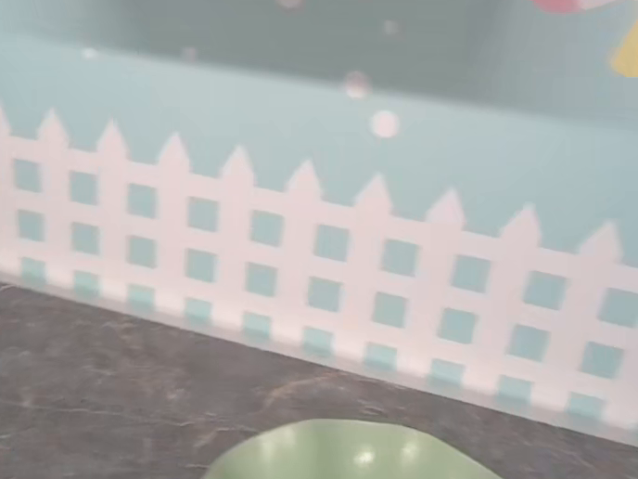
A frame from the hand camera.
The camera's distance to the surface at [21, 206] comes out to twenty-four inches.
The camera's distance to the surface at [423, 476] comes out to fifteen inches.
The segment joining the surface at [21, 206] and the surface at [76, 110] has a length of five inches.
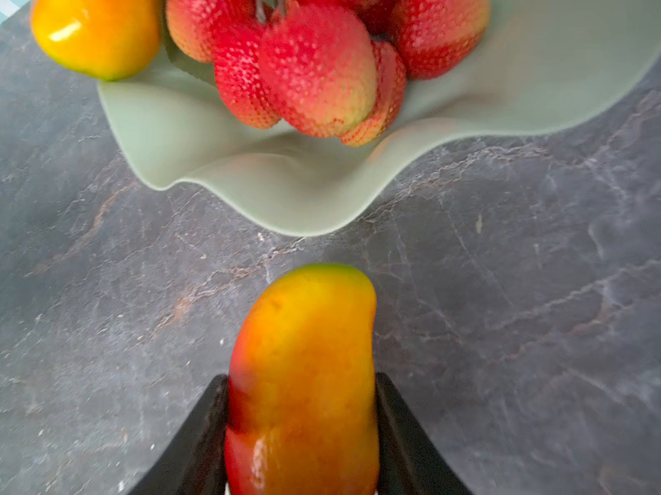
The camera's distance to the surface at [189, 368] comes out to six inches.
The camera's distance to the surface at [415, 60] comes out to four inches.
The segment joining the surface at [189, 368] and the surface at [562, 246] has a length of seven inches.
